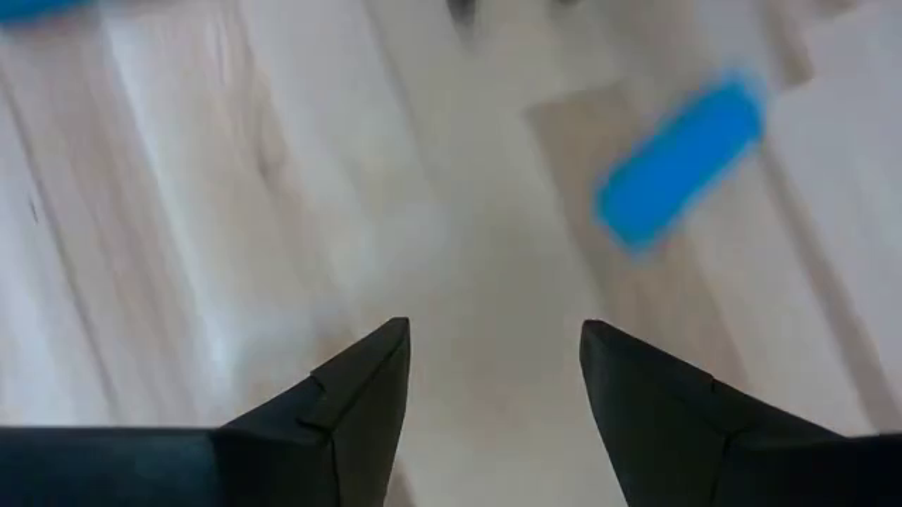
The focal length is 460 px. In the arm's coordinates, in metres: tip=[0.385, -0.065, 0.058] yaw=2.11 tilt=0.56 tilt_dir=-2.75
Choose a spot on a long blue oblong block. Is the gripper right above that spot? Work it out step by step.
Long blue oblong block: at (658, 180)
Spot straight below the gripper: (471, 341)
Gap right in the picture ≈ 0.074 m
Gap up in the picture ≈ 0.062 m
Picture right, in the arm's axes = (cos(yaw), sin(yaw)) = (cos(2.11), sin(2.11)) = (-0.513, 0.858)
Picture up, in the arm's axes = (-sin(yaw), cos(yaw)) = (-0.858, -0.513)
Move = gap right × picture right + gap up × picture up = 0.074 × (-0.513, 0.858) + 0.062 × (-0.858, -0.513) = (-0.091, 0.032) m
Goal = tip + move = (0.385, -0.065) + (-0.091, 0.032) = (0.294, -0.033) m
Distance to move = √((-0.091)² + 0.032²) = 0.096 m
Lined up (within 0.02 m)? 0.096 ≥ 0.02, so no
